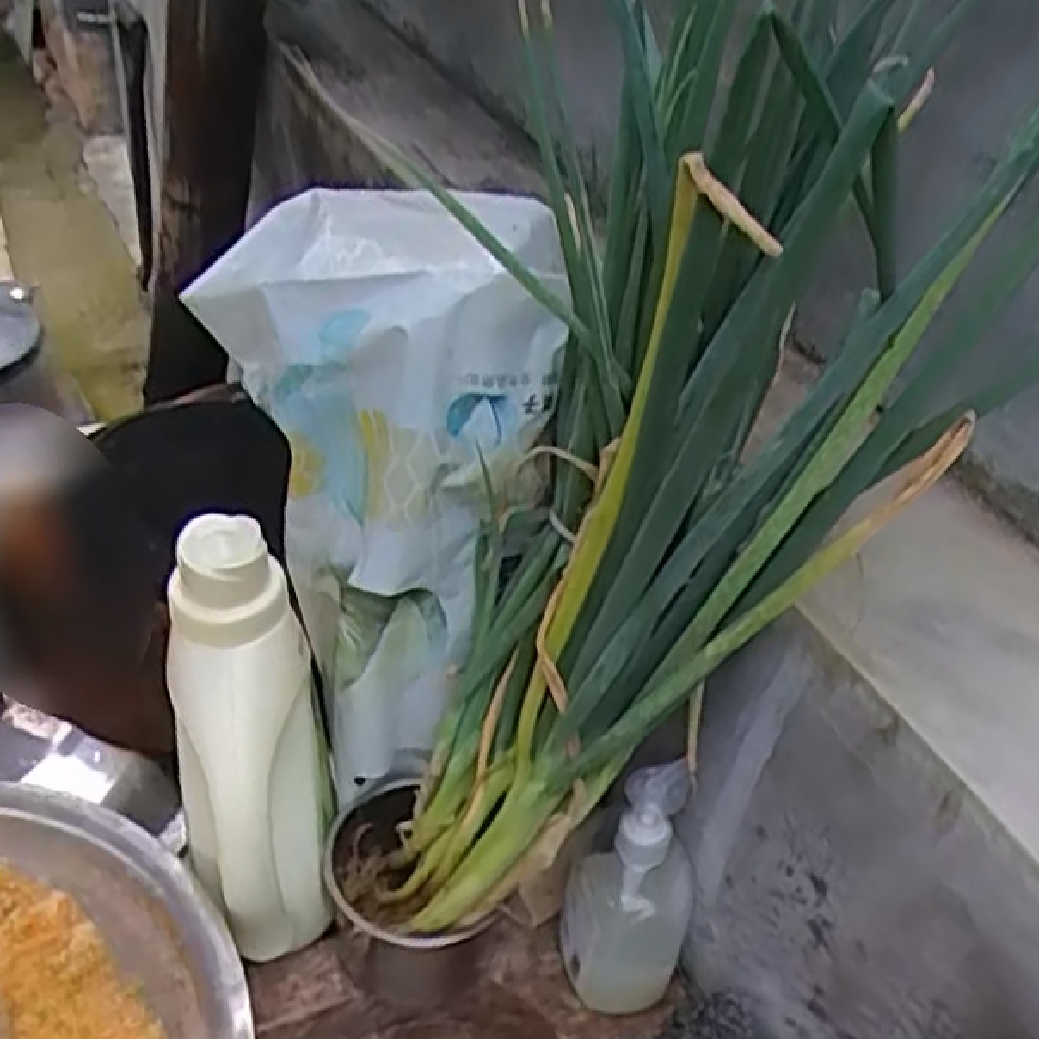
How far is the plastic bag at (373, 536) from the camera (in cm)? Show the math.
Opposite edges: (254, 225), (423, 767)
True size ≈ 32.0 cm
Size in pixels = √((423 − 254)² + (767 − 225)²) = 568 px
Focal length ≈ 1090 px
Distance = focal length × true size / size in pixels = 1090 × 32.0 / 568 = 61.4 cm
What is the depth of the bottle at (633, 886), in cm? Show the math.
Opposite edges: (651, 766), (611, 1014)
True size ≈ 14.9 cm
Size in pixels = √((651 − 611)² + (1014 − 766)²) = 251 px
Distance = focal length × true size / size in pixels = 1090 × 14.9 / 251 = 64.7 cm
